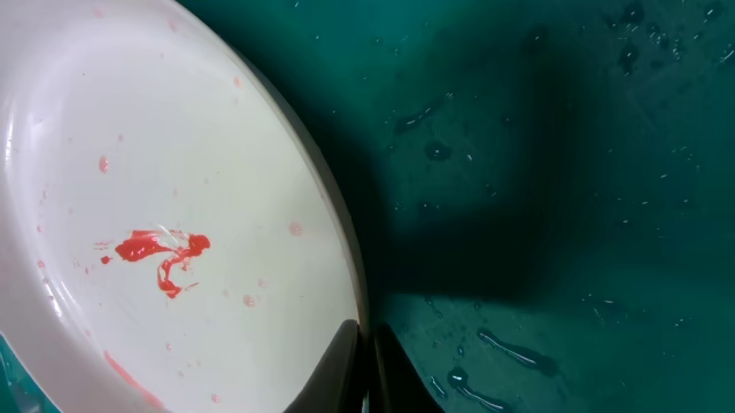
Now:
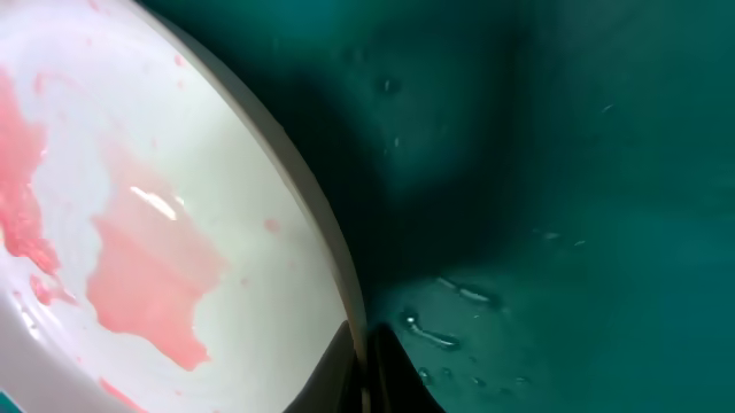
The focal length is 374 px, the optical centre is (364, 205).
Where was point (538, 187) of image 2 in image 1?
[587, 251]
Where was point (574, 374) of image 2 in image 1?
out of view
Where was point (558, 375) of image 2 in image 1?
out of view
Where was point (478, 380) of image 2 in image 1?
out of view
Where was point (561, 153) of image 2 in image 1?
[610, 218]
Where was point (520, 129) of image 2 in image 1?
[567, 194]
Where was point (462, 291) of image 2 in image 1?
[511, 353]
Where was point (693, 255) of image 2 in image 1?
out of view
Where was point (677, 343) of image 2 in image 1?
out of view
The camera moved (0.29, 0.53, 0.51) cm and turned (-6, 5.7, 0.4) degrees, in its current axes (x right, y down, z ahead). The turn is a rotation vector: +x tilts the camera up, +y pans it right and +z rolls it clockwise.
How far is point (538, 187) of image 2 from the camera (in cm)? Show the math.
In image 1: (587, 251)
Lens distortion: small
Corrected for the turn = (587, 251) rotated by (6, -5.7, -0.4) degrees = (538, 209)
Shift in y = 209 - 187 = 22 px
Pixels from centre = 209 - 205 = 4 px
Depth = (focal length * move down - pixels from centre * move ahead) / shift = (374 * 0.53 - 4 * 0.51) / 22 = (198.22 - 2.04) / 22 = 196.18 / 22 = 8.9 cm
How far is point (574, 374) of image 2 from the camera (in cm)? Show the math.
In image 1: out of view, so can't triangulate
Estimated depth ≈ 10.2 cm
